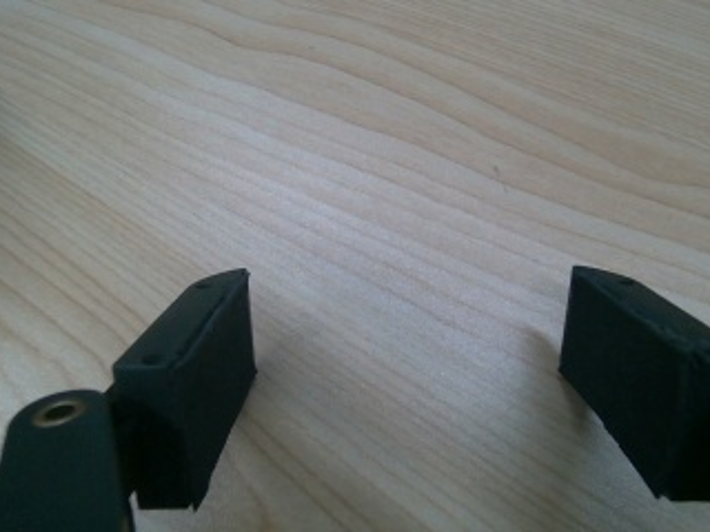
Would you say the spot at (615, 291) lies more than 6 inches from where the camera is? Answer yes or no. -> no
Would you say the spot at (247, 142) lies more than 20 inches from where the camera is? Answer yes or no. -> no
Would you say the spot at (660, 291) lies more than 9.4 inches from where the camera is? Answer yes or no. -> no
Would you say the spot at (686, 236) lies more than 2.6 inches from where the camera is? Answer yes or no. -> yes
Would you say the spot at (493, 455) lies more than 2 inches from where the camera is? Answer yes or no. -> yes
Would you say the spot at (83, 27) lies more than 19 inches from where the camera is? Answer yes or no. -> no
